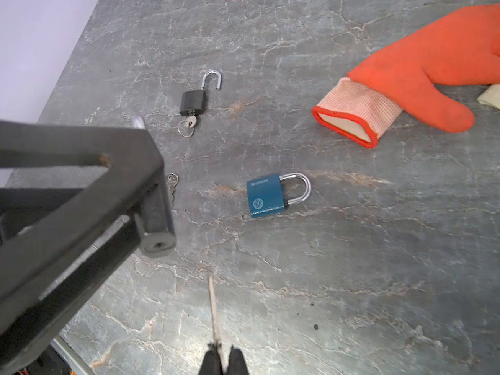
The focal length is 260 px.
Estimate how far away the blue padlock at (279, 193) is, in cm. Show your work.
Real size: about 3.6 cm
Edge pixels: (275, 173), (283, 210)
Size in pixels = sqrt((283 - 275)^2 + (210 - 173)^2) = 38 px
Distance = focal length * real size / size in pixels = 260 * 3.6 / 38 = 24.6 cm
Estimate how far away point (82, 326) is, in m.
0.327
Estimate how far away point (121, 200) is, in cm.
7.5
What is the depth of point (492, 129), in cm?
20.8
